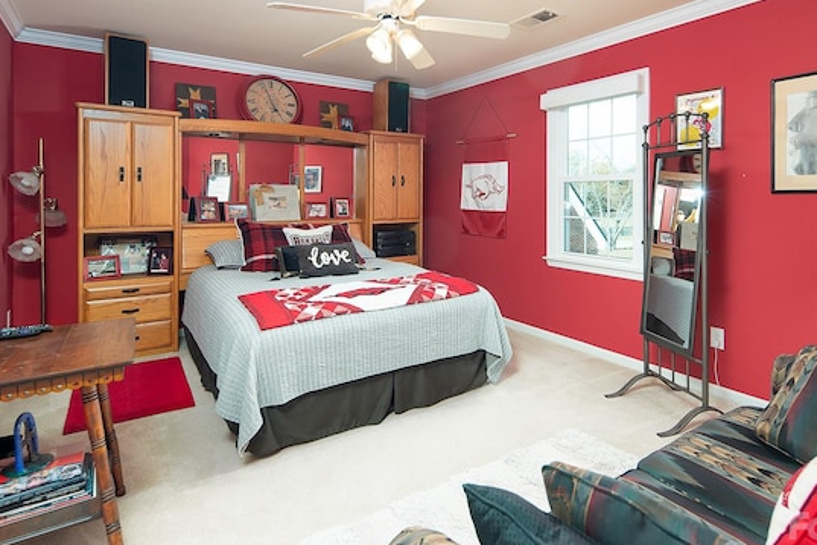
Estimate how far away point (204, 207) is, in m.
4.89
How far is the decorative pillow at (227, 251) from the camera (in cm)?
450.4
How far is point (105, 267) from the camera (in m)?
4.29
